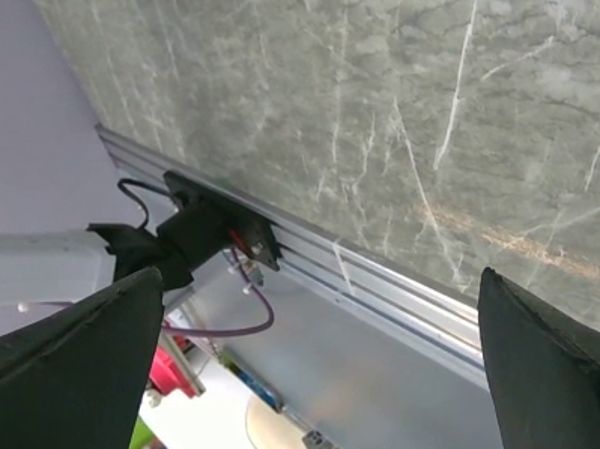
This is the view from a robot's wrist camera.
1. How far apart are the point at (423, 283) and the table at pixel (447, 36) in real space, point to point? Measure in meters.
0.206 meters
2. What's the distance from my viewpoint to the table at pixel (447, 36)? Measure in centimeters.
27.6 centimeters
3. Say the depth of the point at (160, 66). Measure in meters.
0.555 meters
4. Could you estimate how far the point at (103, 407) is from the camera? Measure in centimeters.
11.6 centimeters
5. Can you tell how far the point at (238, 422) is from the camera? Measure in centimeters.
197.2 centimeters
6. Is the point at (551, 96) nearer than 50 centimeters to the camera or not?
yes
